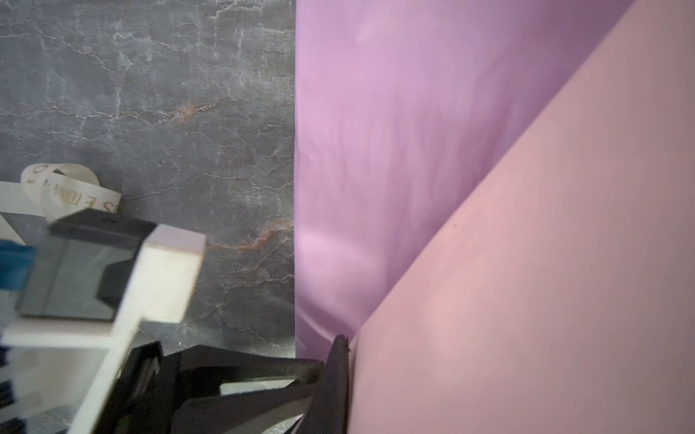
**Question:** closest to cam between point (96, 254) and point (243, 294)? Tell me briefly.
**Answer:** Point (96, 254) is the nearer one.

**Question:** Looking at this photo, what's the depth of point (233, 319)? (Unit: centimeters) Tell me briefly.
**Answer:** It's roughly 19.9 cm from the lens.

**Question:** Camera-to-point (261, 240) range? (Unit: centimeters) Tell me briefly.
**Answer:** 19.4 cm or so.

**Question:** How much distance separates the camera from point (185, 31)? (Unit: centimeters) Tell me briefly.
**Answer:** 19.4 cm or so.

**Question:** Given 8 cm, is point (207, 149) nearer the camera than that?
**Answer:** No.

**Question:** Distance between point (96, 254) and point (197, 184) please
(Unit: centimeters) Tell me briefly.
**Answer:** 13.1 cm

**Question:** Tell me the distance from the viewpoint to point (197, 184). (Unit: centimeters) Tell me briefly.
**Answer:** Close to 19.8 cm.

